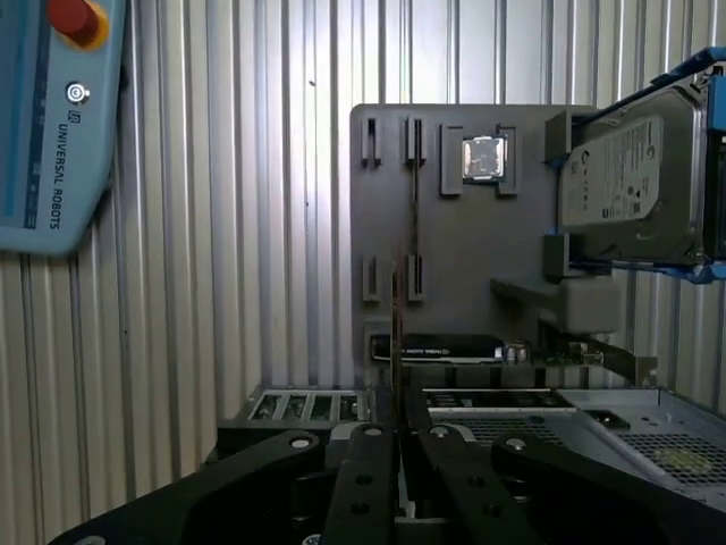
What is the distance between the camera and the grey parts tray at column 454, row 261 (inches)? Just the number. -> 14.6
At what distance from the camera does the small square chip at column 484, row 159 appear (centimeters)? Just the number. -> 35.6
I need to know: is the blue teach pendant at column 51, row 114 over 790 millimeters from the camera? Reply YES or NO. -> NO
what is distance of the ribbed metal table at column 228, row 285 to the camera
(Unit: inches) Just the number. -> 14.7
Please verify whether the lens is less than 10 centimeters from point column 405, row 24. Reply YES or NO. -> NO
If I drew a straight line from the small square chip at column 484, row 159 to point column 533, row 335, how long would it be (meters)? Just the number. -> 0.152
